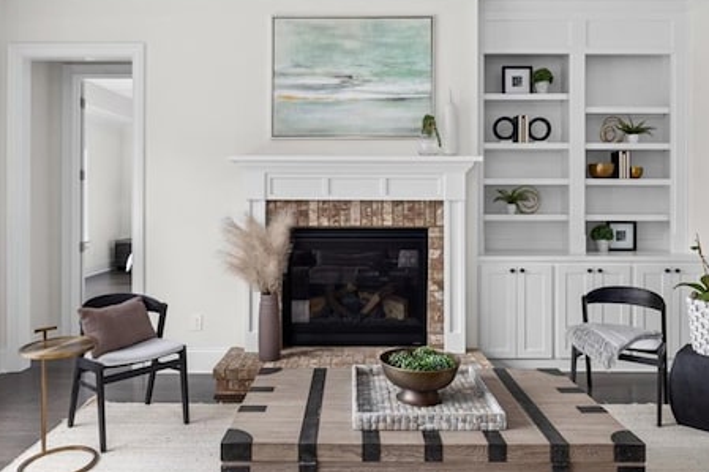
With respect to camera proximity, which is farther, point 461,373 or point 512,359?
point 512,359

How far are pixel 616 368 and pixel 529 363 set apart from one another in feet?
2.11

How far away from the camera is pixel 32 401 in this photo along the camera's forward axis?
3573 mm

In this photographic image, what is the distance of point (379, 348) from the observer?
4132mm

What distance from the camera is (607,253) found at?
4.49 meters

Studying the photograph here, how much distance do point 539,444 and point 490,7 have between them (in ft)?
11.1

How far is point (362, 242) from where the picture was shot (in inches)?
162

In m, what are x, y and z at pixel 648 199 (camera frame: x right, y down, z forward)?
(2.30, -0.29, 4.67)

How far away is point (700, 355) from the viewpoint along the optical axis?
10.6ft

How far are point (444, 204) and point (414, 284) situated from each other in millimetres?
611

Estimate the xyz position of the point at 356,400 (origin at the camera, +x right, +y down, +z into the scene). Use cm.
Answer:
(0, 60, 222)

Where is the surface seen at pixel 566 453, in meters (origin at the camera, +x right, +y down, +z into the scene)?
(0.68, 0.70, 1.96)

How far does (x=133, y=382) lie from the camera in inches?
155

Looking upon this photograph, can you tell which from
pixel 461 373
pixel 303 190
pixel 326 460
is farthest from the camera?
pixel 303 190

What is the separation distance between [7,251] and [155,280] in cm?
106

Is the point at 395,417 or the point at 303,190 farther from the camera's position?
the point at 303,190

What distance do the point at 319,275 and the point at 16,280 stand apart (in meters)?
2.14

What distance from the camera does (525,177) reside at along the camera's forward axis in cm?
461

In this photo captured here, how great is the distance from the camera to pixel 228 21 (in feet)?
13.2

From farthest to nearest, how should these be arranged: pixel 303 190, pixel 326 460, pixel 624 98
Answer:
pixel 624 98 > pixel 303 190 > pixel 326 460

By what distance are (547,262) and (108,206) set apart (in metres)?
5.68

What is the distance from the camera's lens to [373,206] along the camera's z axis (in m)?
4.01
